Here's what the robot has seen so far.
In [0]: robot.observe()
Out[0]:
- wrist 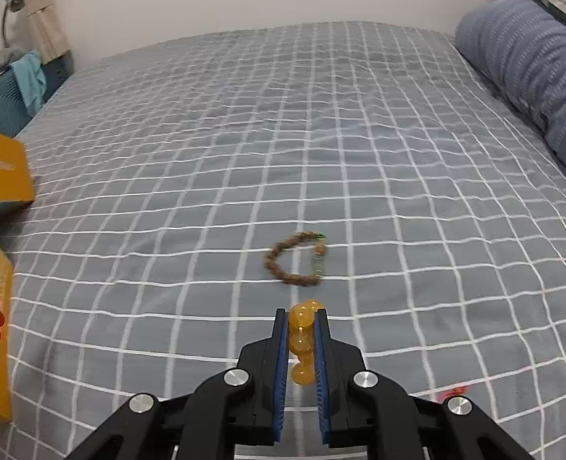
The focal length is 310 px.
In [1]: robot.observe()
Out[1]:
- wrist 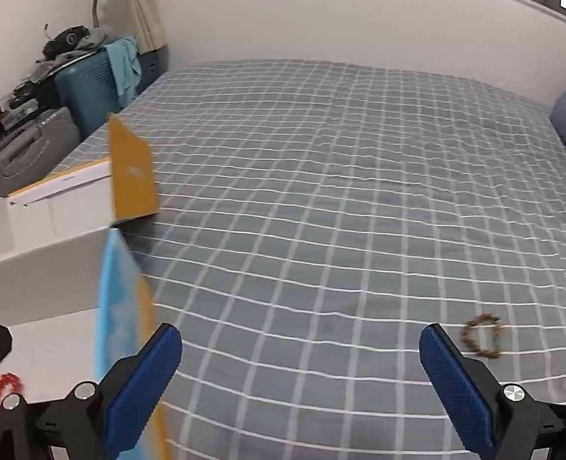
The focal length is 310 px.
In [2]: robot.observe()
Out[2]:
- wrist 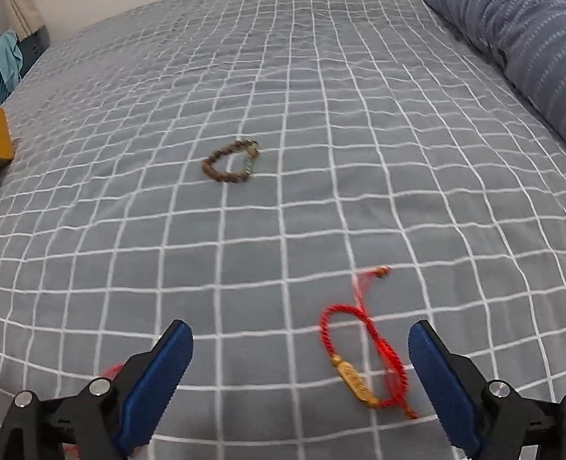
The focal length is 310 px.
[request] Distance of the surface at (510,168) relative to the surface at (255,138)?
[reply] About 279 mm
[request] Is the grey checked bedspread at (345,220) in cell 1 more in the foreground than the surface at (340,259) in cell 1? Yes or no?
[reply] No
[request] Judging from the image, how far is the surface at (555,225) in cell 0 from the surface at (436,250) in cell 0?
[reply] About 189 mm
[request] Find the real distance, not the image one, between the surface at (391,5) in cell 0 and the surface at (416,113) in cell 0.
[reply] About 617 mm
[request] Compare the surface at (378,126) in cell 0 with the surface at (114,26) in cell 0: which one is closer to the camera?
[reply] The surface at (378,126) in cell 0
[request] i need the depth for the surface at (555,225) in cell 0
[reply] About 263 mm
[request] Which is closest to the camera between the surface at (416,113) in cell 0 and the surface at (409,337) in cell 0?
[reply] The surface at (409,337) in cell 0
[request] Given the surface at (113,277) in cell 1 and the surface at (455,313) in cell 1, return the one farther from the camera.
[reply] The surface at (455,313) in cell 1
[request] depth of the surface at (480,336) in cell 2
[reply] About 171 mm
